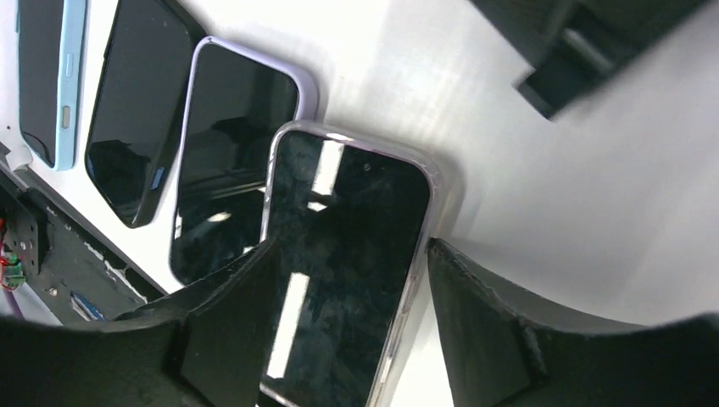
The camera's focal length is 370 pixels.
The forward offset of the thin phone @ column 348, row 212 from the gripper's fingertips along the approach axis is 0.4 inches.
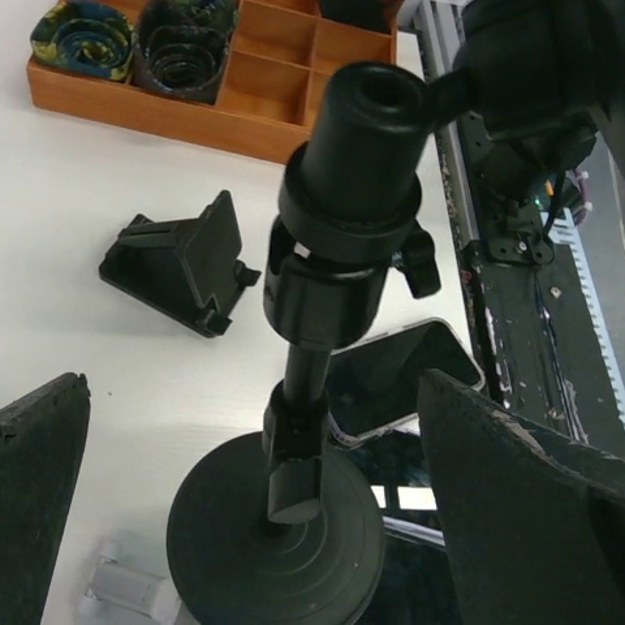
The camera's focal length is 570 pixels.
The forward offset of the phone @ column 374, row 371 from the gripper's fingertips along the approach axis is 7.0 inches.
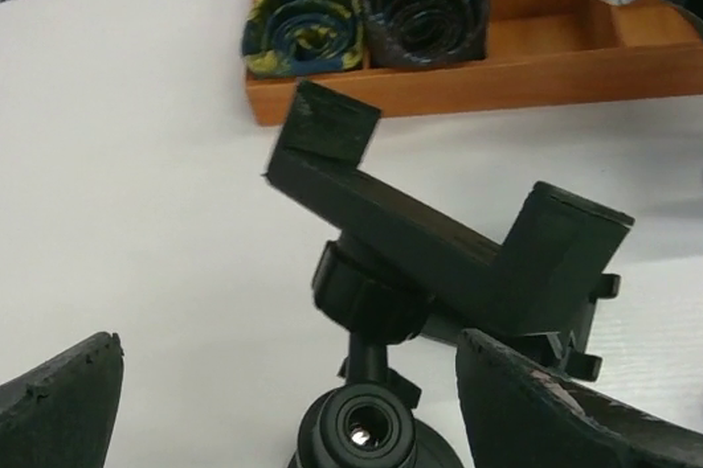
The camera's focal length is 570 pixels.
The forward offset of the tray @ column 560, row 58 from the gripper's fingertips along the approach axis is 10.5 inches.
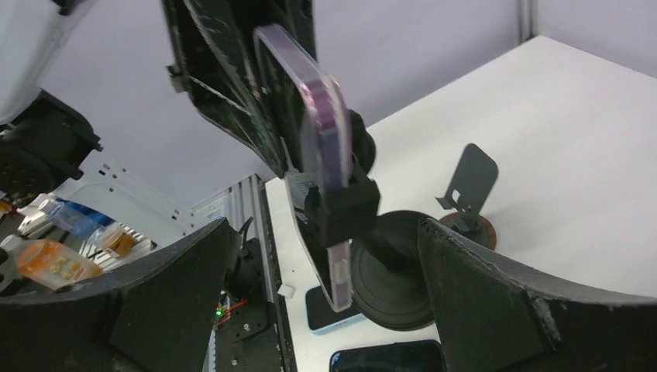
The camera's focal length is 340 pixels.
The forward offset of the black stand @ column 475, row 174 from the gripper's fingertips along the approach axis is 7.6 inches.
